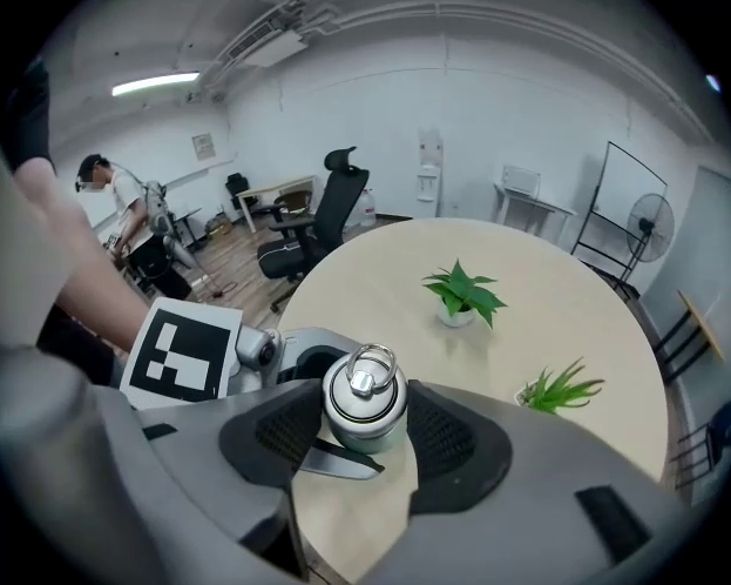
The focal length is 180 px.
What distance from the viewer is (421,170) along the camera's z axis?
6.018 ft

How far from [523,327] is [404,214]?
2551 mm

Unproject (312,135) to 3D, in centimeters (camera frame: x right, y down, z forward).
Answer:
(-81.1, -241.3, 215.8)

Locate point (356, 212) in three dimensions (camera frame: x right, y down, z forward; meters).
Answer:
(-0.138, -1.182, 2.476)

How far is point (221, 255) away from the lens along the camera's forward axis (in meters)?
2.348

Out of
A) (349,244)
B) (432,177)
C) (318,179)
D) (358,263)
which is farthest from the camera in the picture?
(318,179)

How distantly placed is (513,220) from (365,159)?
214.7 cm

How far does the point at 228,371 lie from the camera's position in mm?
98

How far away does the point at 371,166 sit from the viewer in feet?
7.197

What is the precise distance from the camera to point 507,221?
1853 millimetres

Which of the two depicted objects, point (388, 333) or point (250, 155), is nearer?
point (388, 333)

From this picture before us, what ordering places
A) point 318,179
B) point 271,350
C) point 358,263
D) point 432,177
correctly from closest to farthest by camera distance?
point 271,350
point 358,263
point 432,177
point 318,179

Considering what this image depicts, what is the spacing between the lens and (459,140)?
1.561 metres

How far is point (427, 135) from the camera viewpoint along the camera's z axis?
5.324 ft

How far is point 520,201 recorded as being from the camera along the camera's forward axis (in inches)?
64.04

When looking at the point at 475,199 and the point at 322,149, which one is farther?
the point at 322,149

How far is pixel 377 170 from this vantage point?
220.7cm

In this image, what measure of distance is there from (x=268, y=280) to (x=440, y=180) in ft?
7.804

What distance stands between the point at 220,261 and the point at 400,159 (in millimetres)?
2932

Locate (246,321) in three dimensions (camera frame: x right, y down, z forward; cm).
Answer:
(-99.2, 23.8, 131.6)

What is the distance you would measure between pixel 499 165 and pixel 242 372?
2.688 meters

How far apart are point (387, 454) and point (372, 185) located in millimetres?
2822

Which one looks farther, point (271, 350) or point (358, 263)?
point (358, 263)
